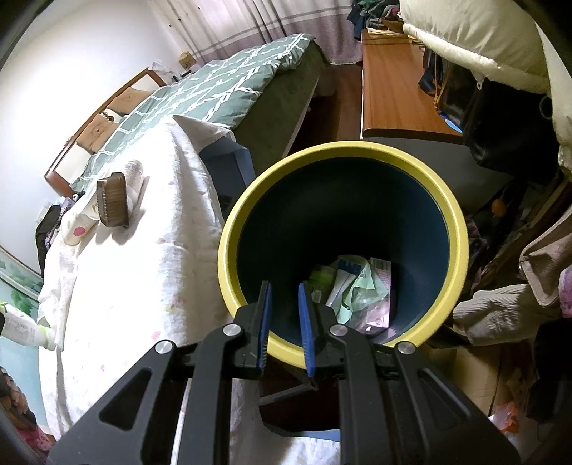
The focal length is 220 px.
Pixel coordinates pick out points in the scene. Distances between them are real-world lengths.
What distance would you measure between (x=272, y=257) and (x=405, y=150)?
38.7cm

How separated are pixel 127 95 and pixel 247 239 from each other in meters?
2.76

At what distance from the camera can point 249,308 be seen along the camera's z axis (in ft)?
0.31

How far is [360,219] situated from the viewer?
296 millimetres

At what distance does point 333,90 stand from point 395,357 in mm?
2239

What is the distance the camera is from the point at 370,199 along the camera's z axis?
10.31 inches

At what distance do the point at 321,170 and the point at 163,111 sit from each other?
5.357ft

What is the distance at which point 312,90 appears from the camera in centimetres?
126.2

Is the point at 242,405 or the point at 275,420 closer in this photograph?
the point at 242,405

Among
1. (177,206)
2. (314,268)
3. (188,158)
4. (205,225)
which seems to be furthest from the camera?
(314,268)

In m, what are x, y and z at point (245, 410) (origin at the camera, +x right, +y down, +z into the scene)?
(-0.032, 0.147, 0.137)

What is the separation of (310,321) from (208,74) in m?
2.00

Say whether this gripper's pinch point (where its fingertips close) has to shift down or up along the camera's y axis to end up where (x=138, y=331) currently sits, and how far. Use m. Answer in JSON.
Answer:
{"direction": "down", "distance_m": 0.043}

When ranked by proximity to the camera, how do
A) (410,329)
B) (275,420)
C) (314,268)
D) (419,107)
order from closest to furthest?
(410,329) → (314,268) → (419,107) → (275,420)

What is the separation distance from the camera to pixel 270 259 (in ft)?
0.88

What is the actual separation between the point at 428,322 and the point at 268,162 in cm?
86.2

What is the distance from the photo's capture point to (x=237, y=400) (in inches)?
5.42

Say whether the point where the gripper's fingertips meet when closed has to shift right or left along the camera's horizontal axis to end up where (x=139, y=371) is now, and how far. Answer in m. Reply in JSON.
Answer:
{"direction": "left", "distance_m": 0.049}

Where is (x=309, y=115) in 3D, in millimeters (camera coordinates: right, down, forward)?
(209, -965, 1597)

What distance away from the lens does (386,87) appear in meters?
0.49

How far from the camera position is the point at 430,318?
4.61 inches

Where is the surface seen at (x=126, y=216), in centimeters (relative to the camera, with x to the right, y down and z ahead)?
(-18.5, -2.1, 21.0)

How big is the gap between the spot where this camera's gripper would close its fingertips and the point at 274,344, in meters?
0.05

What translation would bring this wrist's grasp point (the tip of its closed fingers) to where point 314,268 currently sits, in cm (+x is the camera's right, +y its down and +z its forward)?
(5.0, 2.0, 23.2)

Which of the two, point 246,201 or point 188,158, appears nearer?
point 246,201

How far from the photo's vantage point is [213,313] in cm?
18.8

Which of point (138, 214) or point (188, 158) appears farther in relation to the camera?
point (188, 158)
